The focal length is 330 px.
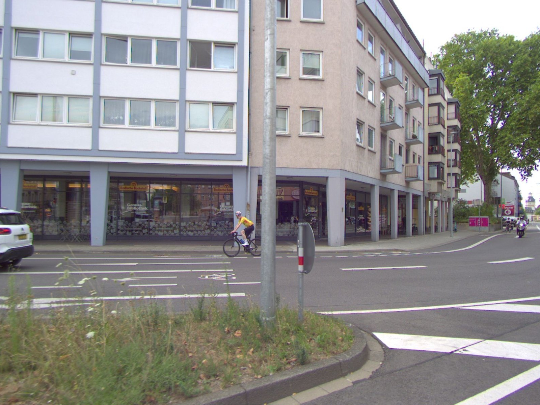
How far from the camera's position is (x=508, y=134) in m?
43.3

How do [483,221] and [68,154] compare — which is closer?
[68,154]

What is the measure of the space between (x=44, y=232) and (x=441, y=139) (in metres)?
33.7

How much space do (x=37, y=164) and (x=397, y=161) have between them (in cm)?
1993

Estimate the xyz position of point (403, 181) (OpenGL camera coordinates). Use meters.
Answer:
(10.25, 1.57, -26.12)

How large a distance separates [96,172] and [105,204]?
1.49 m

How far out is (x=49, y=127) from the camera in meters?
14.5

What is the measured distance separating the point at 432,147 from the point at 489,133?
2793cm

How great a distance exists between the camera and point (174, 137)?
50.3 ft

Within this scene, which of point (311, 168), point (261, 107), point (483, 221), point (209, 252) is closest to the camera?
point (261, 107)

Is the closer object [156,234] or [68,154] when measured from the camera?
[68,154]

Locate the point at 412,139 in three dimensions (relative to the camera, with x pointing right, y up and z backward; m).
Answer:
(10.71, 4.59, -25.65)

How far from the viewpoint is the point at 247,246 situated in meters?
13.1

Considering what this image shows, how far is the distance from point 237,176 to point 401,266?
8.95 meters

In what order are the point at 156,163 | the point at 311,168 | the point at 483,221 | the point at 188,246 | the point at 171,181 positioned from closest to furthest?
the point at 188,246, the point at 156,163, the point at 311,168, the point at 171,181, the point at 483,221

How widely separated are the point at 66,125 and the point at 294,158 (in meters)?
10.6

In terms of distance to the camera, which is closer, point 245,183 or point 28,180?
point 245,183

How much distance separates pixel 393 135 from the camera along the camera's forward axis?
24007 millimetres

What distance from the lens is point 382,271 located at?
869 centimetres

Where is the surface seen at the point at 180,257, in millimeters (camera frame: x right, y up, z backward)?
(-3078, -1822, -11249)

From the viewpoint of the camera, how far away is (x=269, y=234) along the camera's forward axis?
378cm

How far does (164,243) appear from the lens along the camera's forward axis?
50.3ft

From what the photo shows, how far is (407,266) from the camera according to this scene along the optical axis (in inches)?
379
